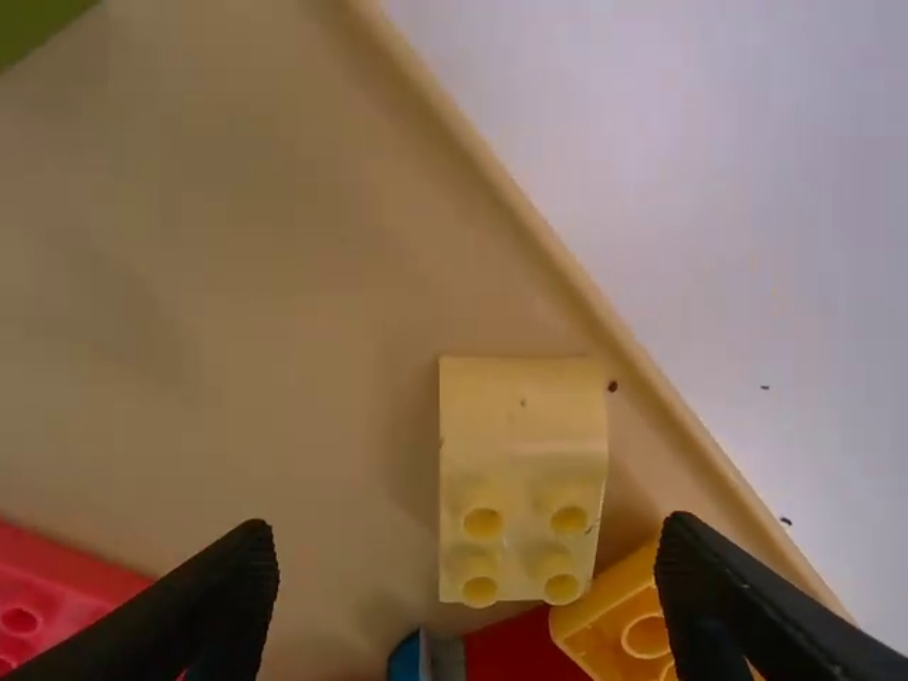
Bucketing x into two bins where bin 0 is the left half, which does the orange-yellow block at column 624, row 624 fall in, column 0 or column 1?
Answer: column 1
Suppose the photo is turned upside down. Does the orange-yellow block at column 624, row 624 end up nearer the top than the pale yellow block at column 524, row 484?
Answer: yes
